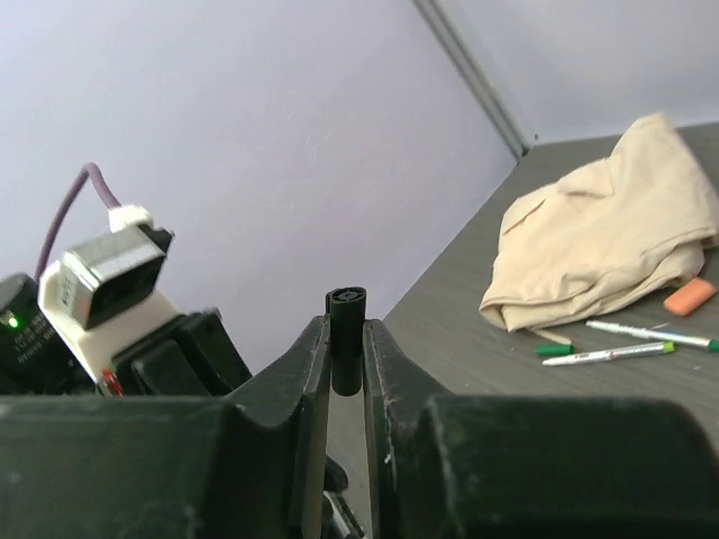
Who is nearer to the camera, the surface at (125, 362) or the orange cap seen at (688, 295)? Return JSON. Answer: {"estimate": "surface at (125, 362)"}
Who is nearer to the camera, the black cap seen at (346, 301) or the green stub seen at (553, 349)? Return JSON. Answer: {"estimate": "black cap"}
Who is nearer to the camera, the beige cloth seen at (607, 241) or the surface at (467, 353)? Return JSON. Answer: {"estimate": "beige cloth seen at (607, 241)"}
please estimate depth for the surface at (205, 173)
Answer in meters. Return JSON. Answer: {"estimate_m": 0.719}
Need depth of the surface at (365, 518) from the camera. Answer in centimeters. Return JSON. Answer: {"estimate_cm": 52.9}
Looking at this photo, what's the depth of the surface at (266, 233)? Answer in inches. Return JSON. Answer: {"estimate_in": 30.5}
